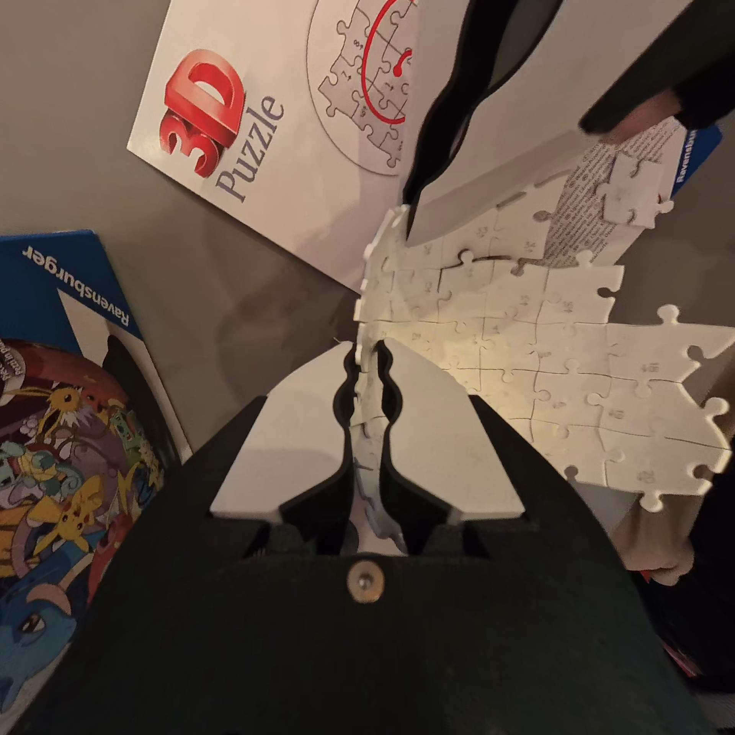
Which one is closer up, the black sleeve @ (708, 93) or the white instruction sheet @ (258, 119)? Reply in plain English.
The nearer to the camera, of the black sleeve @ (708, 93) and the white instruction sheet @ (258, 119), is the black sleeve.
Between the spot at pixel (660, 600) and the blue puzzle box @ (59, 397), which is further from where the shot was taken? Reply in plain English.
Of the blue puzzle box @ (59, 397) and the spot at pixel (660, 600), the camera is farther from the spot at pixel (660, 600).
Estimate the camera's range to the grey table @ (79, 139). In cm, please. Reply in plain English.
The grey table @ (79, 139) sits 11.1 cm from the camera.
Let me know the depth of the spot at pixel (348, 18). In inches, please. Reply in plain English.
The spot at pixel (348, 18) appears at a camera distance of 4.2 in.
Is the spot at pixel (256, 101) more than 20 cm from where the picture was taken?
No
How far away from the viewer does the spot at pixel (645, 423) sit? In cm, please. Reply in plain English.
Seen from the camera, the spot at pixel (645, 423) lies at a depth of 12.0 cm.
